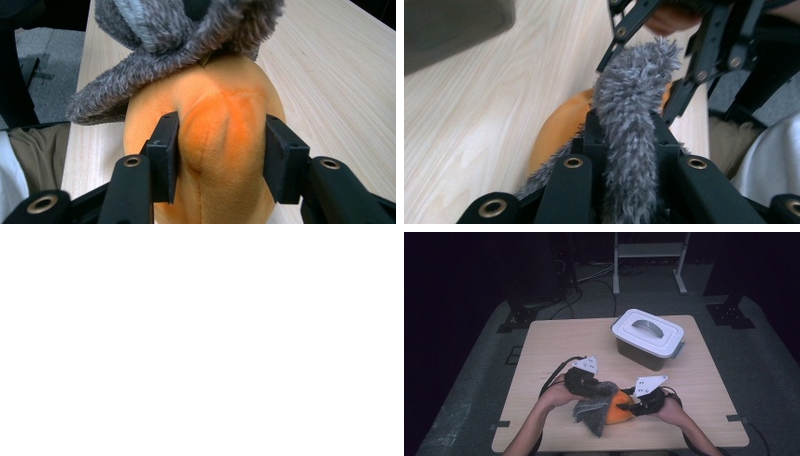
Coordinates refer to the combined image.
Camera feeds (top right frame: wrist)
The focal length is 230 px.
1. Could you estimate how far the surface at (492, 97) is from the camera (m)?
Roughly 0.261 meters from the viewpoint.
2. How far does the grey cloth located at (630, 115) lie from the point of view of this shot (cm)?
The depth is 8.4 centimeters.
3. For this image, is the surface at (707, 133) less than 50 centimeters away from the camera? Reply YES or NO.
YES
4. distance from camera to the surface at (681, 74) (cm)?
31.4 centimeters or so.
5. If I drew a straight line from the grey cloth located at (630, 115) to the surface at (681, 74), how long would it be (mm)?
Somewhere around 255 millimeters.
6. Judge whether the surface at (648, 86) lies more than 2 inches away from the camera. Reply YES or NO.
YES
